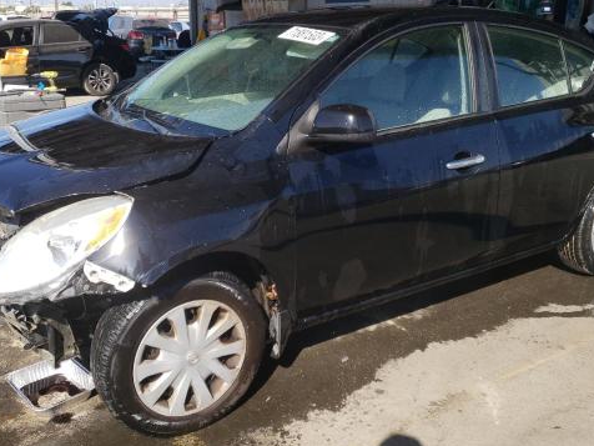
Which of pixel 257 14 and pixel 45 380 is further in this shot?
pixel 257 14

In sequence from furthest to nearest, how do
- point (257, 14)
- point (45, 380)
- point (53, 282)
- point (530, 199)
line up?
point (257, 14)
point (530, 199)
point (45, 380)
point (53, 282)

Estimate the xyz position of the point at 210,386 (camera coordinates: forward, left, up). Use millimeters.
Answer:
(2801, 359, -677)

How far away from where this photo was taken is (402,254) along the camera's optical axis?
125 inches

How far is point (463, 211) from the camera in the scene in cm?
331

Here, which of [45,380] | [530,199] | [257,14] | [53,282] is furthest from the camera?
[257,14]

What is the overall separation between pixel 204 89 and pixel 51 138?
784mm

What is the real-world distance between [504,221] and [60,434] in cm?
237

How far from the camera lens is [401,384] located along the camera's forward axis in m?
3.18

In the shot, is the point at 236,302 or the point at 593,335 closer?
the point at 236,302

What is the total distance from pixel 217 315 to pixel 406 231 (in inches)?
39.0

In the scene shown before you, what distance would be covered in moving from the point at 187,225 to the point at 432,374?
1.50 m

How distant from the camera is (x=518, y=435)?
2.80 meters

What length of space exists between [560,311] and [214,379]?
222cm

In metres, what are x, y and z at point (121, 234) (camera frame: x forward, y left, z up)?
(2.40, 0.63, -0.04)

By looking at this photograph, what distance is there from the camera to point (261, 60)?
3.32 metres

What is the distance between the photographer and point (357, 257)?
9.87 feet

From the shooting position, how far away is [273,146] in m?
2.75

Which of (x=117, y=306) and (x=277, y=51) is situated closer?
(x=117, y=306)

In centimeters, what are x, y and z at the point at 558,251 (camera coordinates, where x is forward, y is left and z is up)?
(433, -170, -19)

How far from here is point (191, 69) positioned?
368 centimetres

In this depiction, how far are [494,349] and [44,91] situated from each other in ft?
16.8

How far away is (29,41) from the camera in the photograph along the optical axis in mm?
12788
